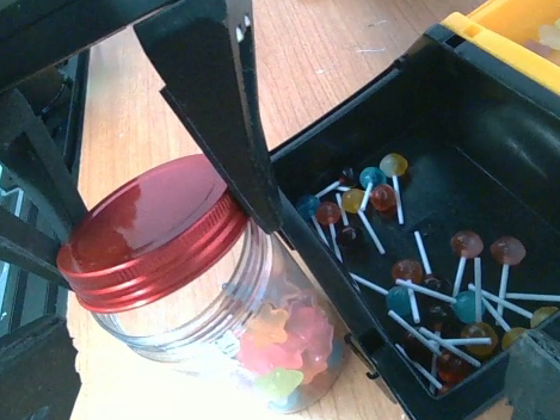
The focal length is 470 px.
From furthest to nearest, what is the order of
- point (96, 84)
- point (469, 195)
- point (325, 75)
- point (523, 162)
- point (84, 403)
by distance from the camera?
1. point (96, 84)
2. point (325, 75)
3. point (84, 403)
4. point (469, 195)
5. point (523, 162)

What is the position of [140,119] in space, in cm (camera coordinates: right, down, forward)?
(-11.9, -7.7, 39.8)

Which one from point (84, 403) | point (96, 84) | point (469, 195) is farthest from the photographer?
point (96, 84)

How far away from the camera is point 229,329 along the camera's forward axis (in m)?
0.149

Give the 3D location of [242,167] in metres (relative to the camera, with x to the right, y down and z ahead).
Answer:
(-0.010, -0.012, 0.129)

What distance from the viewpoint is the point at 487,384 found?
0.457ft

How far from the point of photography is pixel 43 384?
0.278ft

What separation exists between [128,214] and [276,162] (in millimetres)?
123

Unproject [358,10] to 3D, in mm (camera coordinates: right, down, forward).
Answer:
(64, -163, 370)

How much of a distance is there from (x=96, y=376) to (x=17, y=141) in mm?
172

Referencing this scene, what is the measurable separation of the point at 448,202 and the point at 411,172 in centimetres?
3.0

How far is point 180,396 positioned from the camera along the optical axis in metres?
0.258

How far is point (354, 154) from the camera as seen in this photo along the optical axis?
0.922 ft

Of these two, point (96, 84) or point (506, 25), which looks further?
point (96, 84)

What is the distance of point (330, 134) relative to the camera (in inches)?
10.41

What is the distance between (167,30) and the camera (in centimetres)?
9.7

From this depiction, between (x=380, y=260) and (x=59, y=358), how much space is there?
18.7 centimetres

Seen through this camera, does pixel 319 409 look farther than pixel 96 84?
No

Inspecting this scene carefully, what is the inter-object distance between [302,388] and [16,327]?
0.744 ft

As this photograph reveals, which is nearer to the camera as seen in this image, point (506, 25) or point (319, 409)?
point (319, 409)

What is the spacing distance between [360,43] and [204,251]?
0.882 feet

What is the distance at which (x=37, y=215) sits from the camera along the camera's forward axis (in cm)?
38.4

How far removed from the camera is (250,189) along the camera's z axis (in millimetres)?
136
